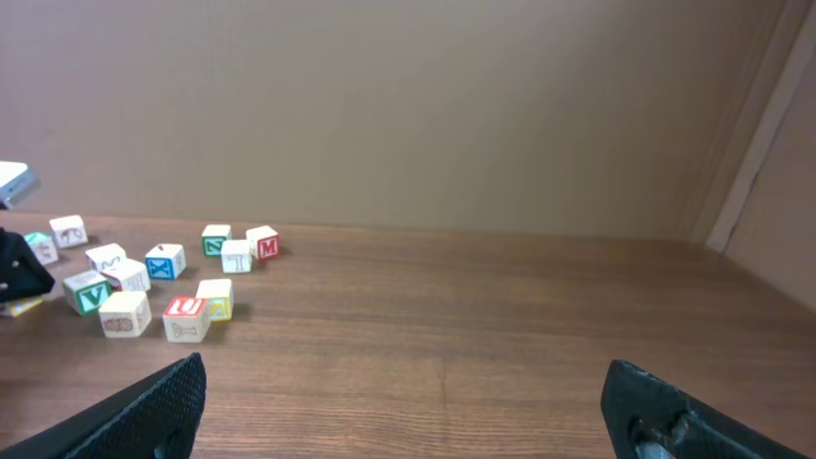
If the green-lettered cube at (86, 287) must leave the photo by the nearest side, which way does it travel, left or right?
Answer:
left
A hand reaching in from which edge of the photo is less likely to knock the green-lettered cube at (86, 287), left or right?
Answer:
right
